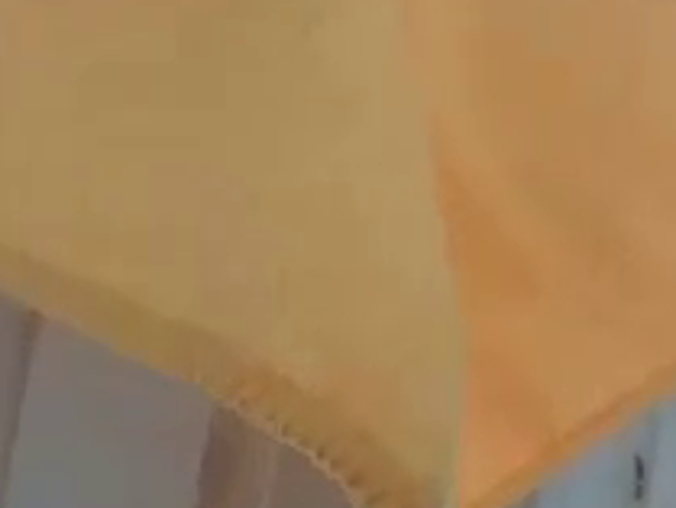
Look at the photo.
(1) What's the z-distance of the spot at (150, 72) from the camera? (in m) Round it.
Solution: 0.23
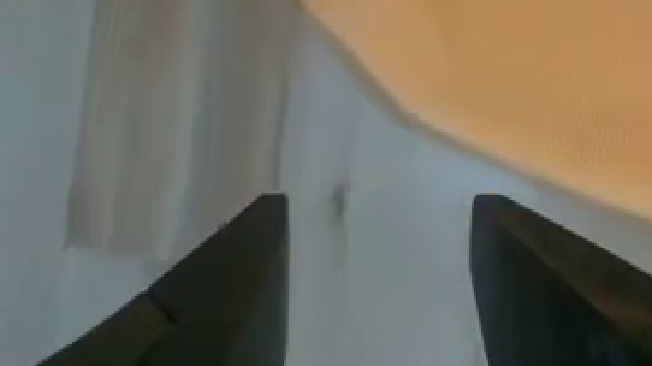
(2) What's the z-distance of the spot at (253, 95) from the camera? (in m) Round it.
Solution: 0.30
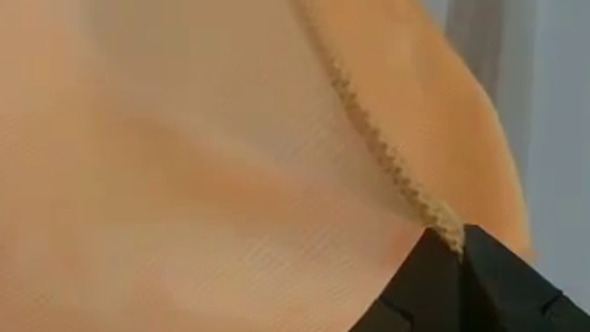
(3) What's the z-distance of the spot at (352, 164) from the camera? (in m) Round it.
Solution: 0.21
